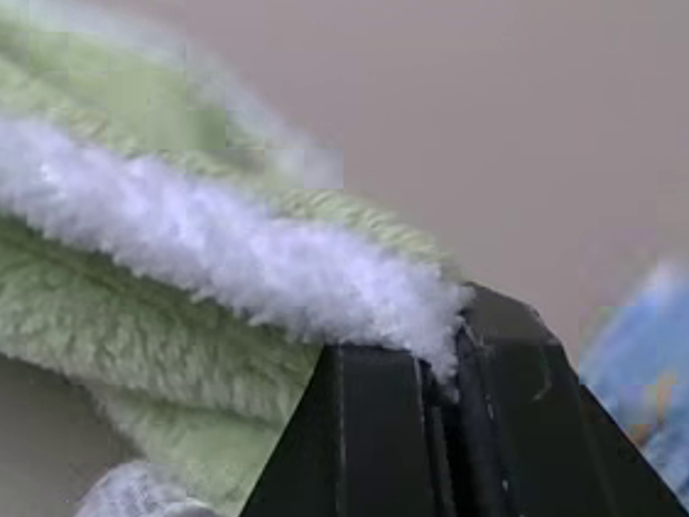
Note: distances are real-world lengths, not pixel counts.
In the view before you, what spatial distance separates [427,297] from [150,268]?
27 millimetres

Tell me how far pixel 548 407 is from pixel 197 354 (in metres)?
0.047

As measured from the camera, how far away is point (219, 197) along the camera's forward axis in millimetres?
91

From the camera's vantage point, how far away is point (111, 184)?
0.092 m

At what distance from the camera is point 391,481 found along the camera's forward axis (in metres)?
0.066

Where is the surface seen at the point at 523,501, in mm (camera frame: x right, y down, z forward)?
(12, 16, 64)

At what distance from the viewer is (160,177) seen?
92 millimetres

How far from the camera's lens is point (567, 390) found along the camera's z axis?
74 millimetres

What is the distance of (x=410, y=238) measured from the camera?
8.9cm

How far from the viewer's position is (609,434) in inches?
2.81

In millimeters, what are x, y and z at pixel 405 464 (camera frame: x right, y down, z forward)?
(4, 14, 68)

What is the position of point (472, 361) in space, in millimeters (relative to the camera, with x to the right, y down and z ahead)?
(10, 8, 77)

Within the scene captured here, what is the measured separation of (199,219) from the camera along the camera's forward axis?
9.0 centimetres

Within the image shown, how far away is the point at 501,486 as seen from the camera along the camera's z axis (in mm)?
66
